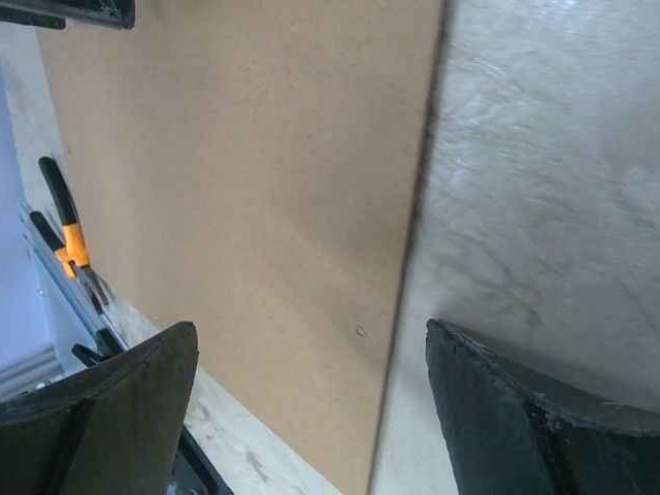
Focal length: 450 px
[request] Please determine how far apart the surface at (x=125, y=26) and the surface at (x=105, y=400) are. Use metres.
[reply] approx. 0.15 metres
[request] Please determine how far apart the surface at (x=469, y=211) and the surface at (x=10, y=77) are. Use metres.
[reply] approx. 0.43 metres
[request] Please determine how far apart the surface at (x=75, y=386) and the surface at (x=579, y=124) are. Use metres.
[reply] approx. 0.12 metres
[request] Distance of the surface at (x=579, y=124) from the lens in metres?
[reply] approx. 0.10 metres
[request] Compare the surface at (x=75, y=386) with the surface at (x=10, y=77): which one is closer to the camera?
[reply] the surface at (x=75, y=386)
